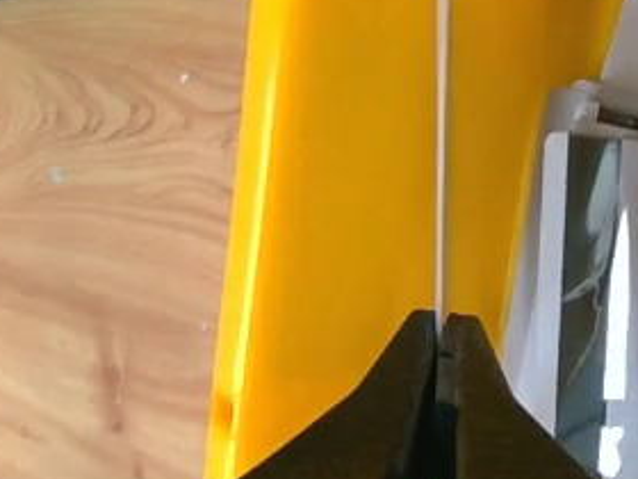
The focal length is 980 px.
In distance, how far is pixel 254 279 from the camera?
18.0 centimetres

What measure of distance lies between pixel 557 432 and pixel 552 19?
0.092 m

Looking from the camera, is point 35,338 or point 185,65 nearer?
point 185,65

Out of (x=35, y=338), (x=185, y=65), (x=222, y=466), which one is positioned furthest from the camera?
(x=35, y=338)

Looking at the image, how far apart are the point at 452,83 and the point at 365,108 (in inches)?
0.93

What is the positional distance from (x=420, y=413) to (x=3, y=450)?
35.5 centimetres

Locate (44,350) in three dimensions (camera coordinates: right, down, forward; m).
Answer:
(-0.102, 0.042, 0.395)

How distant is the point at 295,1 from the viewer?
0.166 meters

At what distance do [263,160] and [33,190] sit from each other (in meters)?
0.235

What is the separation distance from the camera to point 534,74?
0.211 metres

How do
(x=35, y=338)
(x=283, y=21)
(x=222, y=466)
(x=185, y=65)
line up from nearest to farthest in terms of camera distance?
(x=283, y=21)
(x=222, y=466)
(x=185, y=65)
(x=35, y=338)

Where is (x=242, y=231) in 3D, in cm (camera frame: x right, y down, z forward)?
(-1.3, -0.2, 18.1)

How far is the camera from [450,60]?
0.193m

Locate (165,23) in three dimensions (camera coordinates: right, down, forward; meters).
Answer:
(-0.047, -0.069, 0.322)

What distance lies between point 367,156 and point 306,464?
10.1cm

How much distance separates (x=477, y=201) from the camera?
21.0 cm

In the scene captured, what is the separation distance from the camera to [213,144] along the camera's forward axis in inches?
12.22

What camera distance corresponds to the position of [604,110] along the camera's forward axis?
0.200 metres

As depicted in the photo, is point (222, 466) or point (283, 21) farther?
point (222, 466)

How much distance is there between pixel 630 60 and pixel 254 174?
83 millimetres

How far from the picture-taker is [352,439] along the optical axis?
0.098 metres

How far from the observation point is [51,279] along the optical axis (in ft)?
1.269
